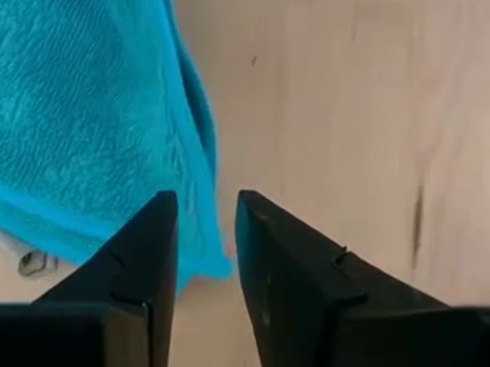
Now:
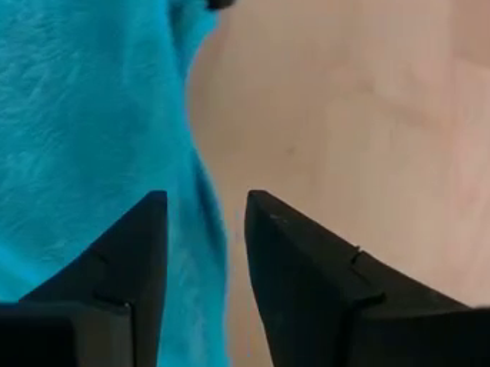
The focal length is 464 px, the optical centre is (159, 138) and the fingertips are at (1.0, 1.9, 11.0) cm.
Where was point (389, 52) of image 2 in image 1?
out of view
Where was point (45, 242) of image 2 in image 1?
[35, 172]
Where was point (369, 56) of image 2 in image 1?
out of view
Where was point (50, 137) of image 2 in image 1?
[25, 81]
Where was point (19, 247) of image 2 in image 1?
[13, 180]
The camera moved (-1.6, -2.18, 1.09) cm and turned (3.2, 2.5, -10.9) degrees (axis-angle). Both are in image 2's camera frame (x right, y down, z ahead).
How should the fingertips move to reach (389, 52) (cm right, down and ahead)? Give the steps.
In image 1: out of view, so can't triangulate
Depth by eye: about 19.9 cm
Right of the camera = (x - centre x) * depth / focal length = (389 - 159) * 19.9 / 464 = 9.9 cm
Down from the camera = (y - centre y) * depth / focal length = (52 - 138) * 19.9 / 464 = -3.7 cm
From the fingertips = (right, down, depth) - fingertips = (9.9, -3.7, 19.9) - (1.0, 1.9, 11.0) = (8.9, -5.6, 8.9) cm
Would the fingertips close on that exact spot? no
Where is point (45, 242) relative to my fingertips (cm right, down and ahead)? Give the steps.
In image 1: (35, 172)
Lens distortion: small
With the camera's turn undone = (35, 172) rotated by (-3.2, -2.5, 10.9) degrees = (6, 172)
Parallax in y = 172 - 242 = -70 px
Pixels from centre = 172 - 138 = 34 px
Depth = (focal length * move down - pixels from centre * move ahead) / parallax = (464 * (-2.18) - 34 * 1.09) / (-70) = (-1011.52 - 37.06) / (-70) = -1048.58 / (-70) = 15.0 cm
Right of the camera = (x - centre x) * depth / focal length = (45 - 159) * 15.0 / 464 = -3.7 cm
Down from the camera = (y - centre y) * depth / focal length = (242 - 138) * 15.0 / 464 = 3.4 cm
From the fingertips = (right, down, depth) - fingertips = (-3.7, 3.4, 15.0) - (1.0, 1.9, 11.0) = (-4.7, 1.5, 4.0) cm
Would the fingertips close on that exact spot? no
